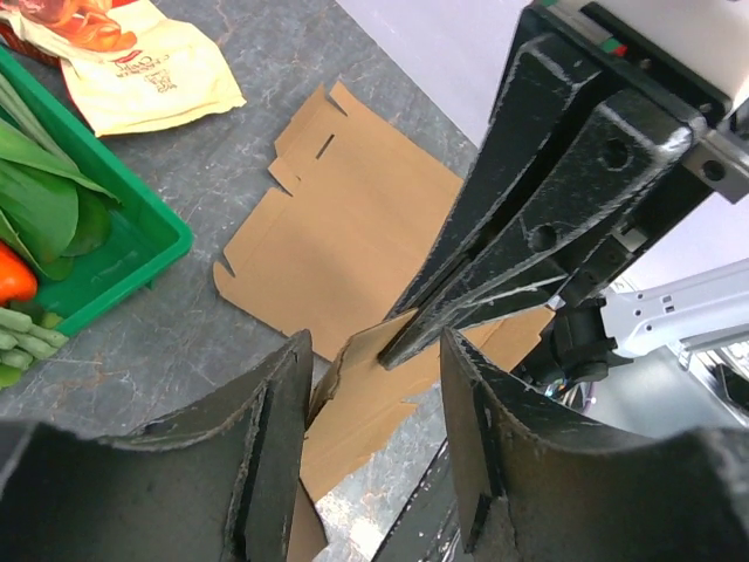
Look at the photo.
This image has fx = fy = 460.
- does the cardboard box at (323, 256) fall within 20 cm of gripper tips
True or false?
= False
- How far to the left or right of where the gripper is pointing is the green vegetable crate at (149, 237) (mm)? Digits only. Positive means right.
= -223
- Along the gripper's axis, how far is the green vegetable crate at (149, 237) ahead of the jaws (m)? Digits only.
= 0.241
